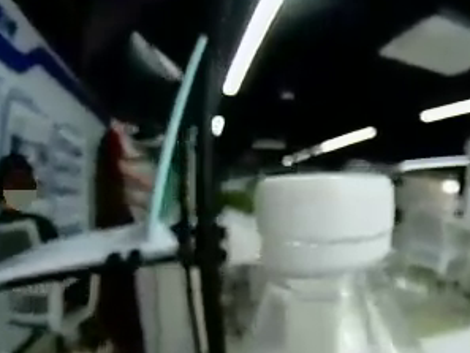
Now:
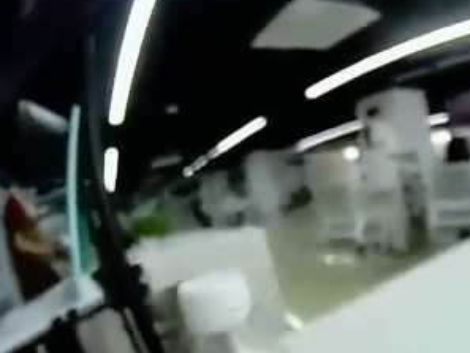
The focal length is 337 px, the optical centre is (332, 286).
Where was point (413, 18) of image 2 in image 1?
out of view
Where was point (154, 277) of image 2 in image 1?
[235, 246]
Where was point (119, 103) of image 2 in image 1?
[237, 74]
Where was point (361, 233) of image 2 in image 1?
[444, 268]
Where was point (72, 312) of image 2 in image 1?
[134, 253]
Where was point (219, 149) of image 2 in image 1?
[323, 147]
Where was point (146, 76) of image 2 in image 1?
[269, 56]
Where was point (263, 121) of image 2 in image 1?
[373, 131]
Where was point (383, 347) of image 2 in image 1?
out of view
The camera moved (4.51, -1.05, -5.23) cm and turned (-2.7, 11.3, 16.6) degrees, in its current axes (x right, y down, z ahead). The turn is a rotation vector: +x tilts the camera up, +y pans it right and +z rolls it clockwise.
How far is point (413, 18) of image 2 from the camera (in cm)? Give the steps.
In image 1: out of view, so can't triangulate
Estimated depth ≈ 254.0 cm
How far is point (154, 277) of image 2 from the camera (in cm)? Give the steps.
In image 1: (235, 246)
Lens distortion: too large to triangulate
Estimated depth ≈ 163.8 cm
